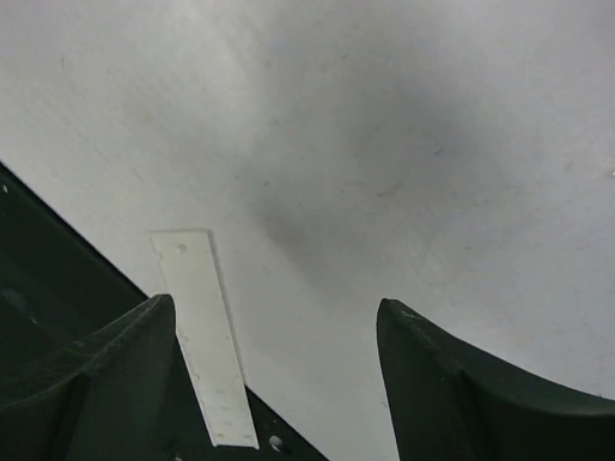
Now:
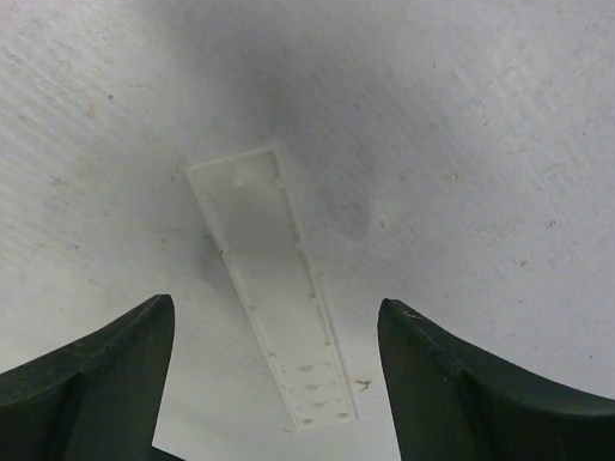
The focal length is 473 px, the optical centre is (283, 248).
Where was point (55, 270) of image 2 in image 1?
[240, 201]
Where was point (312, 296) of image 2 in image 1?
[454, 269]
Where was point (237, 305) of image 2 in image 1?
[384, 265]
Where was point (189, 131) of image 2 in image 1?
[399, 95]
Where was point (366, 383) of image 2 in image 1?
hidden
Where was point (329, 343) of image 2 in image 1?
[454, 319]
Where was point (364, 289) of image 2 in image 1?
[503, 270]
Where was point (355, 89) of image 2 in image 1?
[552, 81]
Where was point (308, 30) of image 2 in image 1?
[527, 24]
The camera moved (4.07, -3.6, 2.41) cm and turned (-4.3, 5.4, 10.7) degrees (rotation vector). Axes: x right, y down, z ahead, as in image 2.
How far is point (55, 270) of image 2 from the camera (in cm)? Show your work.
Match in image 1: (240, 201)
Lens distortion: small
With the camera's turn undone = (240, 201) rotated by (4.3, -5.4, -10.7) degrees = (183, 177)
Disparity in x = 183 - 55 = 128 px
Pixels from centre = 183 - 283 = -100 px
Depth = (focal length · move right - pixels from centre · move ahead) / disparity = (473 · 4.07 - (-100) · 2.41) / 128 = (1925.11 - (-241)) / 128 = 2166.11 / 128 = 16.9 cm
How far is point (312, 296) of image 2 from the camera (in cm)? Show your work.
Match in image 1: (454, 269)
Lens distortion: small
With the camera's turn undone = (454, 269) rotated by (4.3, -5.4, -10.7) degrees = (403, 206)
Disparity in x = 403 - 312 = 91 px
Pixels from centre = 403 - 283 = 120 px
Depth = (focal length · move right - pixels from centre · move ahead) / disparity = (473 · 4.07 - 120 · 2.41) / 91 = (1925.11 - 289.2) / 91 = 1635.91 / 91 = 18.0 cm
